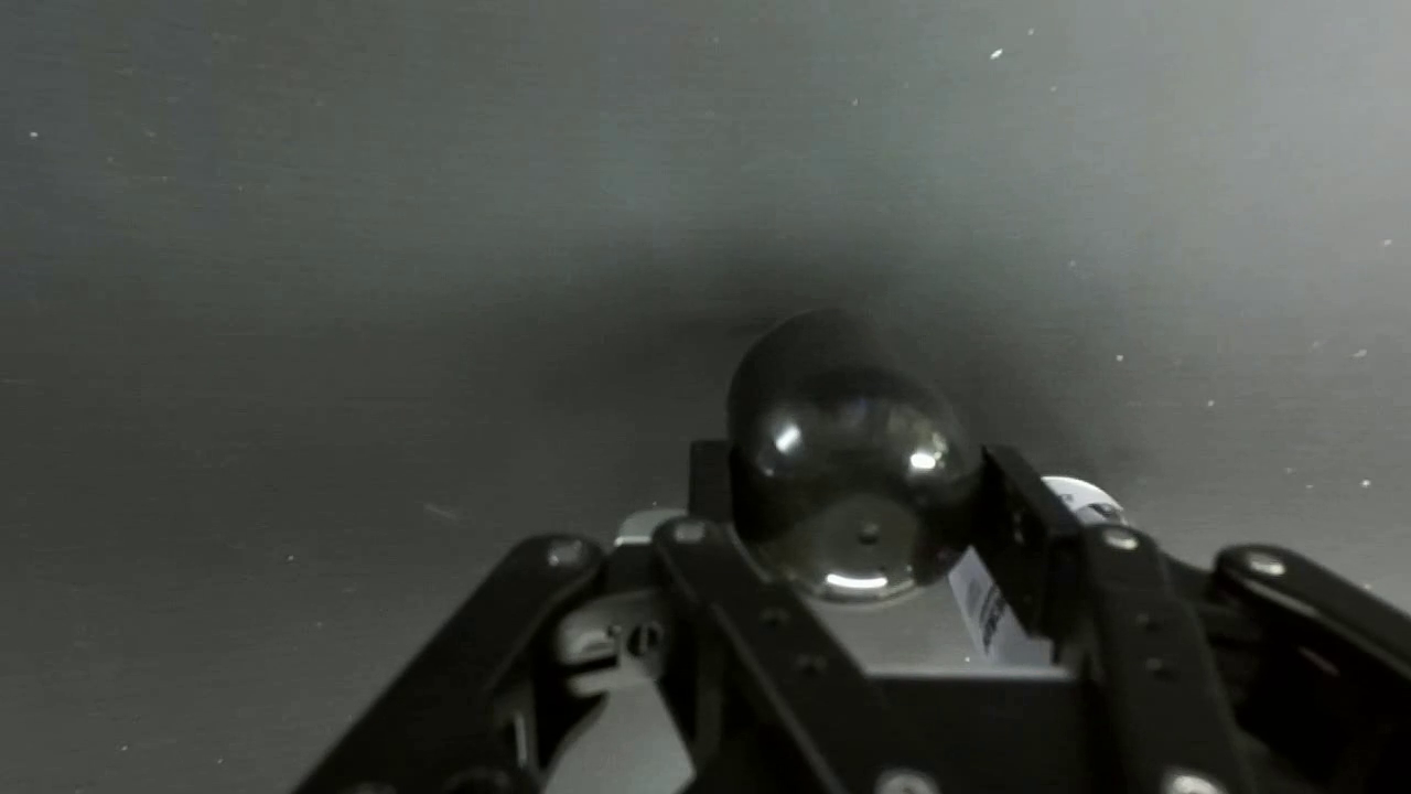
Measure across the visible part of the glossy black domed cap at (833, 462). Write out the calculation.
Actual size ≈ 6.1 cm
Edges: (739, 366), (943, 573)
Size in the image = √((943 − 739)² + (573 − 366)²) = 291 px
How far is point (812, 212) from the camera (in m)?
0.204
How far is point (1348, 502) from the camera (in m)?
0.229
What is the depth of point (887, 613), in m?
0.250
